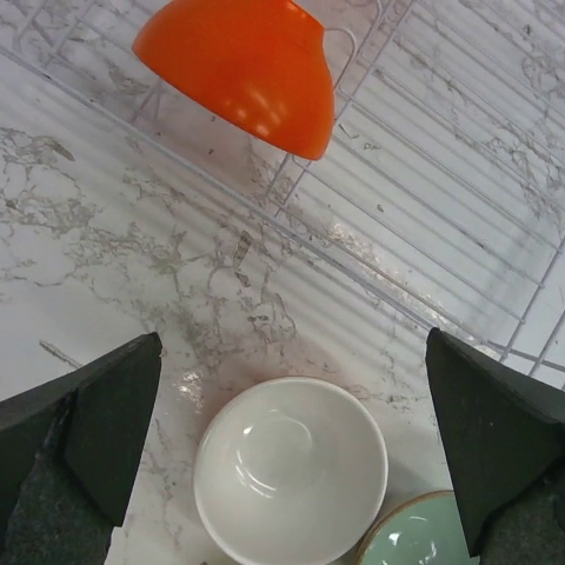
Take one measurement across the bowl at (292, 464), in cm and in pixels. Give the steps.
Actual size ~ 11.5 cm
Edges: (194, 470), (386, 470)
Apparent size = 386 - 194 = 192 px
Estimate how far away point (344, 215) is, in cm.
33.5
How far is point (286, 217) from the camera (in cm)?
32.9
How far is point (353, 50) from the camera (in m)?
0.336
